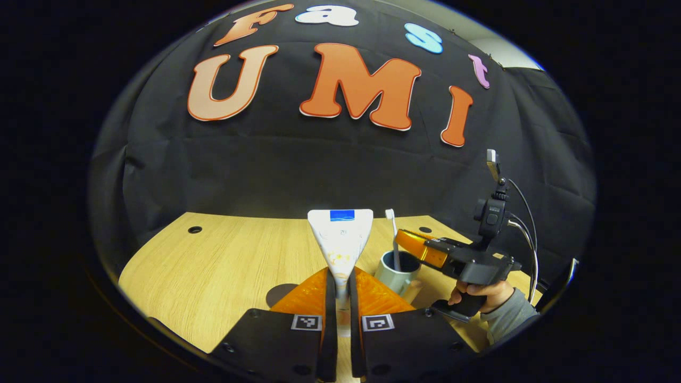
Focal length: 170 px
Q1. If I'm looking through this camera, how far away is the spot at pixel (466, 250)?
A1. It's about 7.6 inches away.

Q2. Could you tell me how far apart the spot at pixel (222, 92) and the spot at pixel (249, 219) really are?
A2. Approximately 24.0 inches.

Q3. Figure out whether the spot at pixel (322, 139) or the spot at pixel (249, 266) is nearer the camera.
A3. The spot at pixel (249, 266), it seems.

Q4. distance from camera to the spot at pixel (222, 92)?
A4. It's roughly 15.8 inches from the lens.

